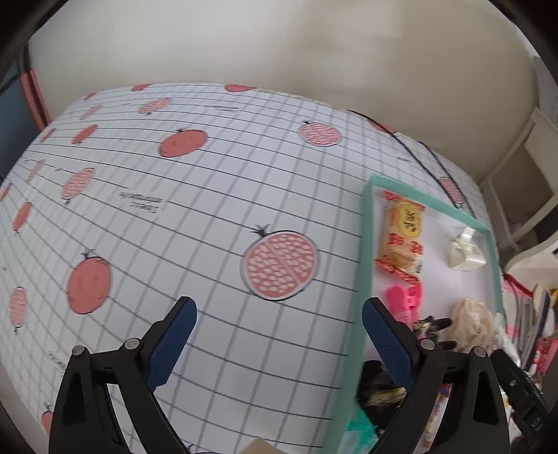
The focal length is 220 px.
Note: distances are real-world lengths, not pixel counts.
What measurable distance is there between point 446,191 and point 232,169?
1.120 ft

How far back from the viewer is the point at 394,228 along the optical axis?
0.184 metres

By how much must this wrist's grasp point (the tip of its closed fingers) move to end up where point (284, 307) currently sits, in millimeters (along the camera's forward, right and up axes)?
(34, 5, -23)

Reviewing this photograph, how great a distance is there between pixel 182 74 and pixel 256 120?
1.159 ft

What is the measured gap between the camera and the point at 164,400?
11.2cm

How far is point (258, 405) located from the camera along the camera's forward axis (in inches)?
4.82

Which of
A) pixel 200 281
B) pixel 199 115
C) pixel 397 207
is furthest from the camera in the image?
pixel 199 115

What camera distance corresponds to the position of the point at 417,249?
171mm

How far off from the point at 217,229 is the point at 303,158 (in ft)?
0.466

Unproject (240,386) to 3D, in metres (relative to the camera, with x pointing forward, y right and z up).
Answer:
(0.129, -0.028, -0.114)

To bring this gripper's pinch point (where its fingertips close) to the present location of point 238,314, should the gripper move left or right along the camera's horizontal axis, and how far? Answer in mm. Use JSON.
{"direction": "left", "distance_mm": 31}

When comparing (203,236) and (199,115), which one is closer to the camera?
(203,236)

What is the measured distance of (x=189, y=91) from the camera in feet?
1.119

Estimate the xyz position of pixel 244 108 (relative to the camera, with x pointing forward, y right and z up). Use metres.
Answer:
(0.310, -0.056, 0.216)

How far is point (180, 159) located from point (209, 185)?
2.63 inches

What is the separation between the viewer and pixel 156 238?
18.2 centimetres

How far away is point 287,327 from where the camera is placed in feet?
0.514

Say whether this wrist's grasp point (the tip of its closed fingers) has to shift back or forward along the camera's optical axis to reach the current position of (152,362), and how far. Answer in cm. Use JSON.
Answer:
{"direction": "back", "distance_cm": 7.3}

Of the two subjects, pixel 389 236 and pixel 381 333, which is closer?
pixel 381 333

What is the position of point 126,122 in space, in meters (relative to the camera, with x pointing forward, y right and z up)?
(0.282, -0.287, 0.215)

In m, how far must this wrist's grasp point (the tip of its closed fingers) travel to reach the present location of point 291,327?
0.047

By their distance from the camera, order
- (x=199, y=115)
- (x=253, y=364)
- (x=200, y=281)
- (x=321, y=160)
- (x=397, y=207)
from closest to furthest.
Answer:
(x=253, y=364)
(x=200, y=281)
(x=397, y=207)
(x=321, y=160)
(x=199, y=115)

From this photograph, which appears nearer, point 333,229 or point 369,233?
point 369,233

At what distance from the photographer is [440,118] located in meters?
0.318

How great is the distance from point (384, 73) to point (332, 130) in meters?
0.215

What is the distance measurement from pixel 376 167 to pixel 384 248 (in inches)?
5.68

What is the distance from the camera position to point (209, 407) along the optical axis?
0.117 meters
